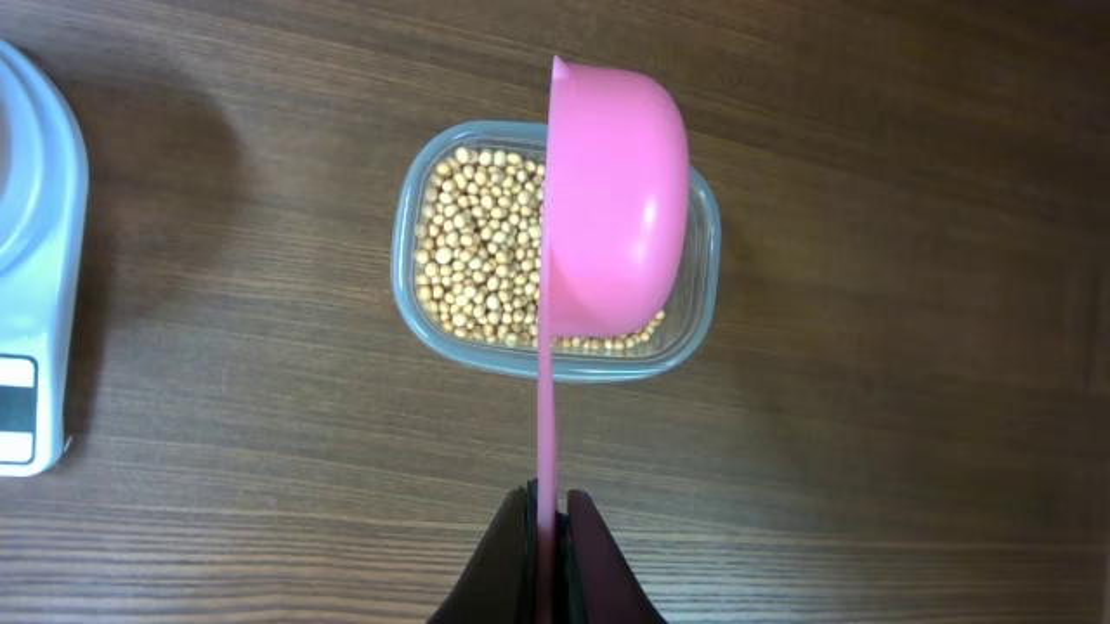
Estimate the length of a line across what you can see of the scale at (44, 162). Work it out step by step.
True span ≈ 19.5 cm
Opposite edges: (44, 75), (44, 468)
Span in pixels = 468 - 75 = 393 px
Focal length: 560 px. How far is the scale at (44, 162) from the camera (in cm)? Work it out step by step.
Distance from the camera = focal length · true span / span in pixels = 560 · 19.5 / 393 = 27.8 cm
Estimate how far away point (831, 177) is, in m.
0.39
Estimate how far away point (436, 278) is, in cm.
26.8
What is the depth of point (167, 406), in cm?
30.3
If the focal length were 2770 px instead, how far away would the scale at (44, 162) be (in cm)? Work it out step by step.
Distance from the camera = focal length · true span / span in pixels = 2770 · 19.5 / 393 = 137.4 cm
